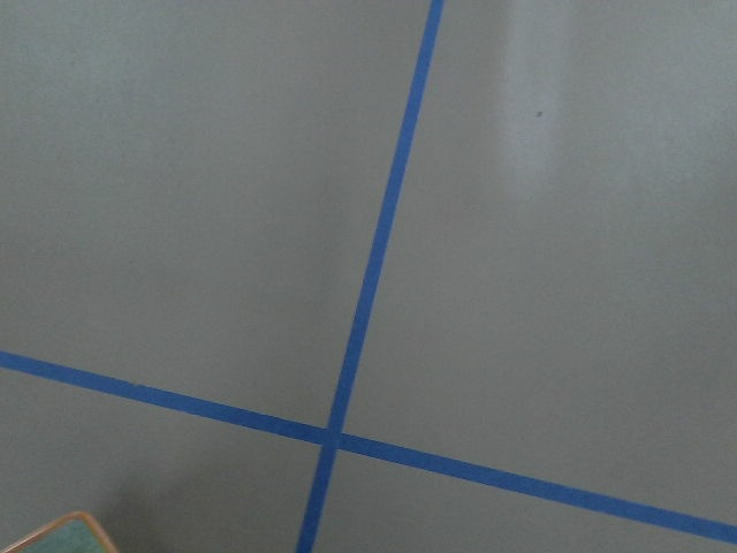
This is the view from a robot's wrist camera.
Operator: Ranking the spot at pixel [196, 149] and the spot at pixel [202, 500] by distance from the camera, which comes out farther?
Robot: The spot at pixel [196, 149].
Operator: In three-dimensional space, how far apart are the spot at pixel [471, 285] and the spot at pixel [211, 323]? Use cm.
Robot: 17.5 cm.
Operator: Estimate the distance from the camera to the spot at pixel [343, 255]. Use cm.
Robot: 36.4 cm.
Operator: Tell me how far into the scene the spot at pixel [471, 285] sits, measured from the camera. Use cm.
Robot: 35.6 cm.
Operator: the depth at the spot at pixel [385, 349]? Use cm.
Robot: 34.8 cm.
Operator: At what distance from the camera does the spot at pixel [211, 323] appear? Use cm.
Robot: 35.7 cm.
Operator: Can you tell how far the spot at pixel [333, 244] is from the camera? Use cm.
Robot: 36.6 cm.
Operator: Between the spot at pixel [343, 255] and the spot at pixel [385, 349], how far is it? Use cm.
Robot: 7.0 cm.
